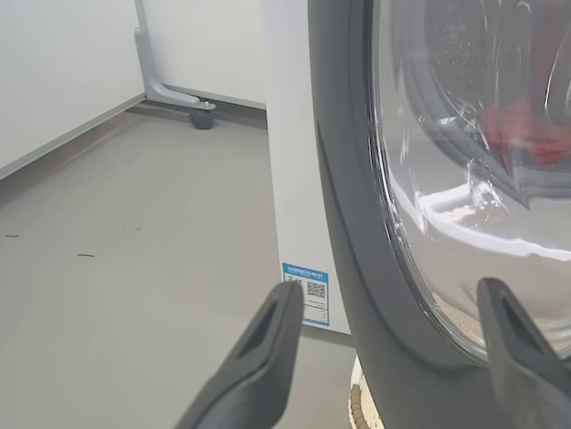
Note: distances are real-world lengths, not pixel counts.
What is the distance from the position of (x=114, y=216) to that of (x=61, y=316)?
24.7cm

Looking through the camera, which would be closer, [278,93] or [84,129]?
[278,93]

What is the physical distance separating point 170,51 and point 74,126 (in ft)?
0.913

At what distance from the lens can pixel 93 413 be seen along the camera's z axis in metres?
0.577

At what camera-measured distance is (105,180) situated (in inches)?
40.01

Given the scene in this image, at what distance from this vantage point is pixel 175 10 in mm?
1062

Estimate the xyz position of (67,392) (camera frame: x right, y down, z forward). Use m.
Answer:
(-0.263, 0.220, 0.604)

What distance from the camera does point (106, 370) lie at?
2.061 ft

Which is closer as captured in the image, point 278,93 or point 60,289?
point 278,93

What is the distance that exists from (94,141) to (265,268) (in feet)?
2.070

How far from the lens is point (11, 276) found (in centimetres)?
79.3

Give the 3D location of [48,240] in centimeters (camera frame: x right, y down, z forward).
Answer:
(-40.2, 4.7, 86.1)

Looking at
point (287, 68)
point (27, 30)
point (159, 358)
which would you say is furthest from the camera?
point (27, 30)

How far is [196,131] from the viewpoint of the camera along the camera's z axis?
1178mm

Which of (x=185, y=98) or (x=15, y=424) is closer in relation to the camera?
(x=15, y=424)

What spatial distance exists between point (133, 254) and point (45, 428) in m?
0.310

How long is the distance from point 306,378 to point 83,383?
0.919 ft

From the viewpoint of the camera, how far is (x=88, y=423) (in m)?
0.566

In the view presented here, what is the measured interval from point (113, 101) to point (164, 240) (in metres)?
0.463

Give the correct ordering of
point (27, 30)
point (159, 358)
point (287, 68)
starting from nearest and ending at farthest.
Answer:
point (287, 68)
point (159, 358)
point (27, 30)

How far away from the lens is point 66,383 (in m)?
0.615

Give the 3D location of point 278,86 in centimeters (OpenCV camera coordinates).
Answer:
(-0.5, -12.3, 43.9)

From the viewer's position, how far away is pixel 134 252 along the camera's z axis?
32.44 inches
